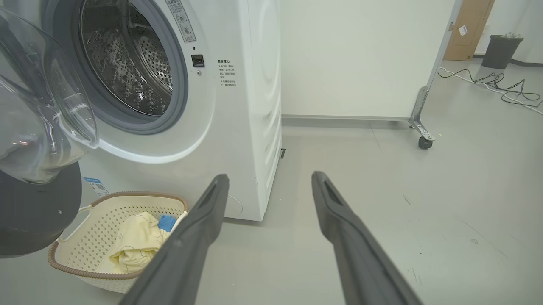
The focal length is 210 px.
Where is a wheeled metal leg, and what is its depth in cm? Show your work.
Pixel: (425, 141)
Edges: (417, 95), (424, 148)
Size in pixels = √((424 - 417)² + (148 - 95)²) = 53 px
Real size ≈ 24.7 cm
Depth = focal length · real size / size in pixels = 210 · 24.7 / 53 = 97.9 cm
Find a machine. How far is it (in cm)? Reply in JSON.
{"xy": [176, 58], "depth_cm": 38.5}
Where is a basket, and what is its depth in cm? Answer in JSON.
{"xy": [78, 253], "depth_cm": 48.8}
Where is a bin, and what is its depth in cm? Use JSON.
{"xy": [500, 50], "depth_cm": 191.4}
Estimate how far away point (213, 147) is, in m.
0.47
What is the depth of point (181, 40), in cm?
37.0
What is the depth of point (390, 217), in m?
0.63
